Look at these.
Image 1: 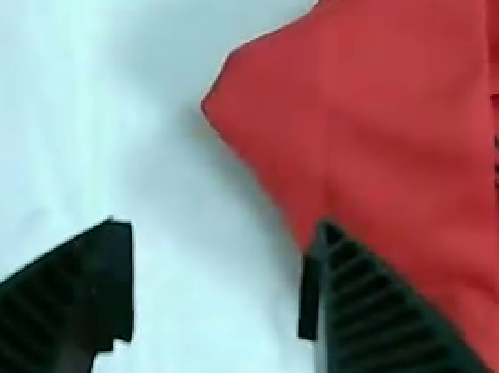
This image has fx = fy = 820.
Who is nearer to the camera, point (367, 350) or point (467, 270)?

point (367, 350)

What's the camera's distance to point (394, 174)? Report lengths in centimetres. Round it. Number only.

23

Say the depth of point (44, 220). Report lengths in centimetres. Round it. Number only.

27

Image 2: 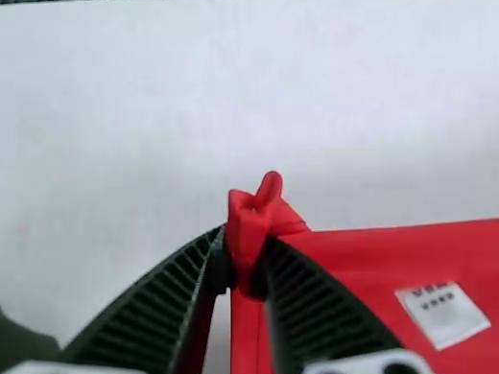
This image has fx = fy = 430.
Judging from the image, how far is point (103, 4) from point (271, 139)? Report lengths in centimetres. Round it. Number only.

16

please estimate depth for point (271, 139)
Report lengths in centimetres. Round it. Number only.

26

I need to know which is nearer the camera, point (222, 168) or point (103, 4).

point (222, 168)

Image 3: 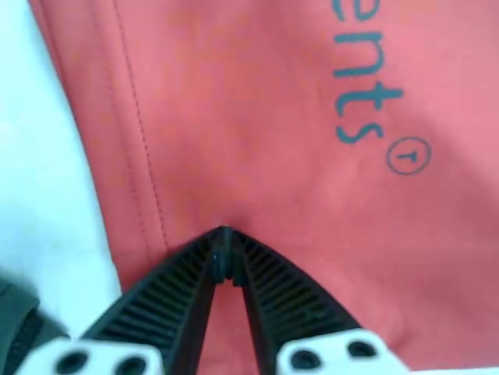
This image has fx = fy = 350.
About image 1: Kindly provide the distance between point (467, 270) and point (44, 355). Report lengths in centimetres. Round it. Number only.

15

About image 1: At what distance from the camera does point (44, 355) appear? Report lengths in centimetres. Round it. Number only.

10

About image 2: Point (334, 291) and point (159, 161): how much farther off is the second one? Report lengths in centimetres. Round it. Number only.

17

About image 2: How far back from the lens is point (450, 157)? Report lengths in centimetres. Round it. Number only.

24

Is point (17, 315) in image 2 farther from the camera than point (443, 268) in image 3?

yep

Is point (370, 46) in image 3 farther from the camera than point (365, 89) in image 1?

nope

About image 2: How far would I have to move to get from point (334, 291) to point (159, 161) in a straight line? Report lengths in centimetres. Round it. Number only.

19

